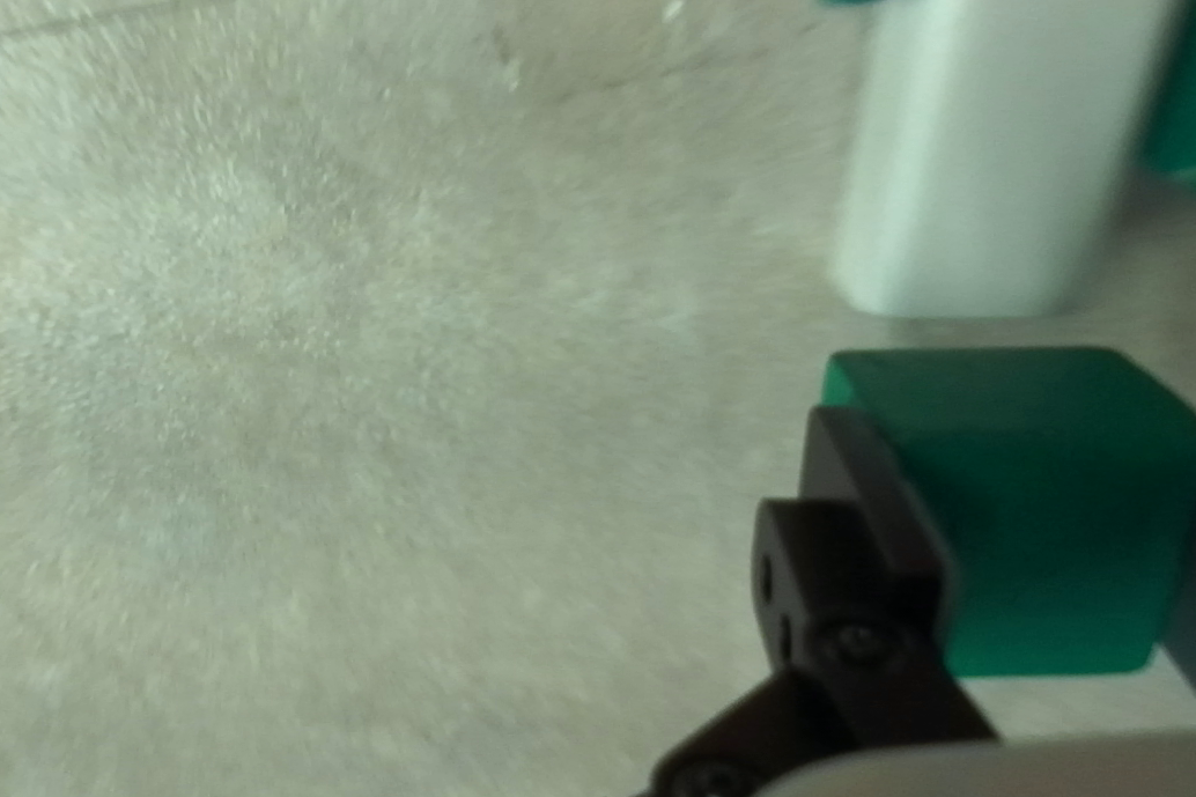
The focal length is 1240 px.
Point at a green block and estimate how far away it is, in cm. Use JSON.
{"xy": [1023, 491], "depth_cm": 14.9}
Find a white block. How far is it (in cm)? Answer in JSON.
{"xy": [1001, 145], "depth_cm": 19.0}
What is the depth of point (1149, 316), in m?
0.237
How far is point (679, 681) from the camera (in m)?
0.269
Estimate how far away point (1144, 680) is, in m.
0.284
